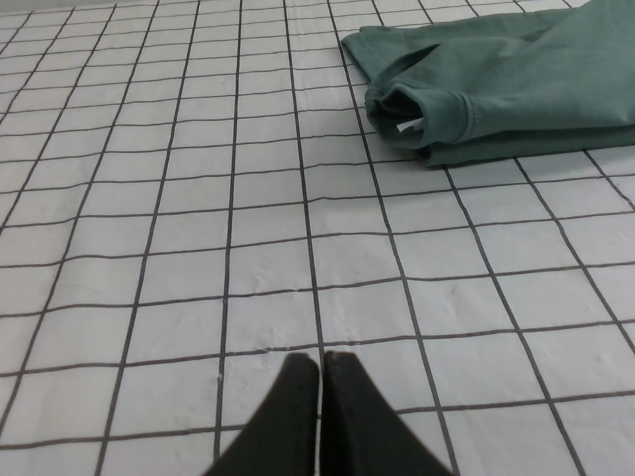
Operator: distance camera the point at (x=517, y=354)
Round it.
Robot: About 11 inches.
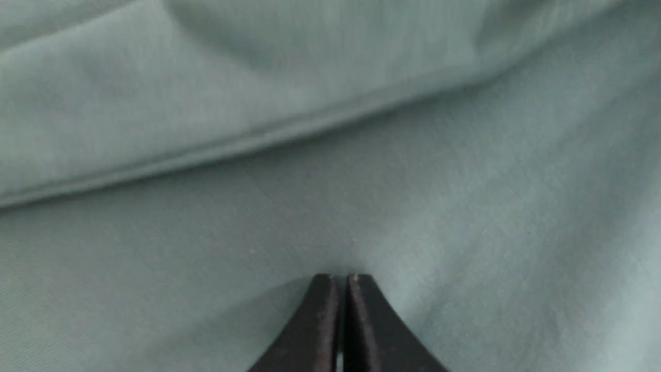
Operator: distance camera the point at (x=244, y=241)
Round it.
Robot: About 5 inches.
